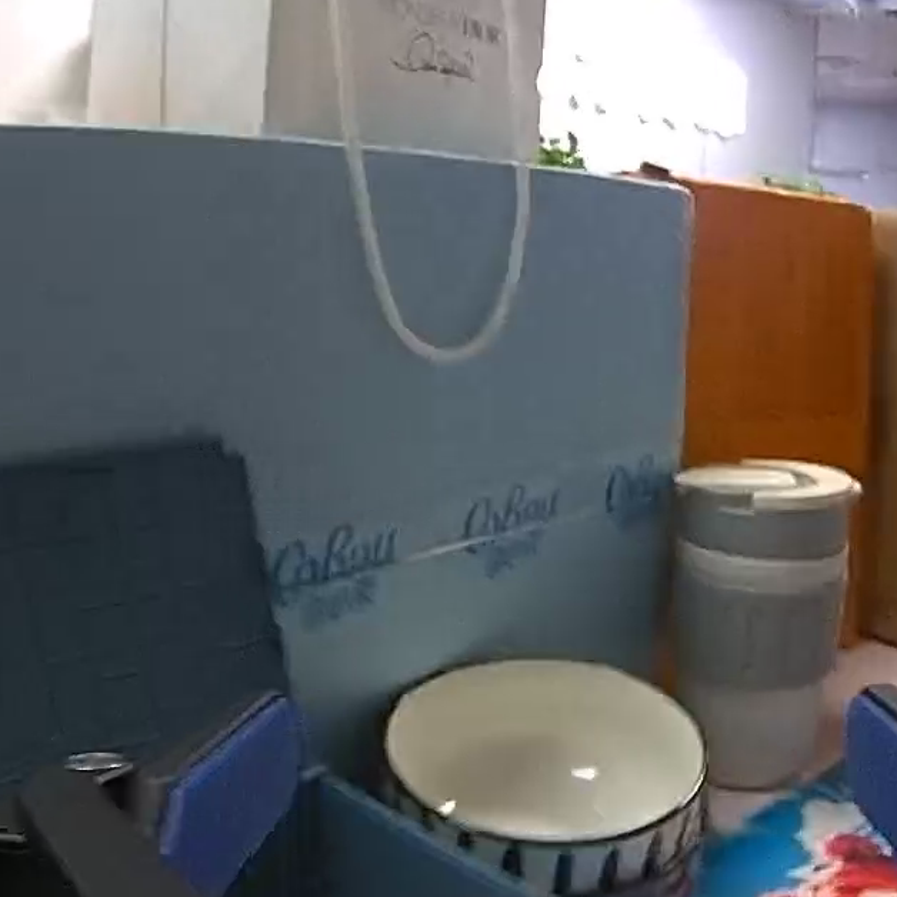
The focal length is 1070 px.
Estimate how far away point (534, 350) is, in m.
0.40
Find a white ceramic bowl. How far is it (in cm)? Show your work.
Position in the image: (567, 772)
Edge pixels: (393, 777), (704, 777)
Span in the image = 704 - 393 = 311 px
Actual span ≈ 9.9 cm
Depth = focal length × actual span / span in the image = 1070 × 9.9 / 311 = 34.1 cm
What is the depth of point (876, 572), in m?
0.66
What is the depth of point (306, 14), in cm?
31.1
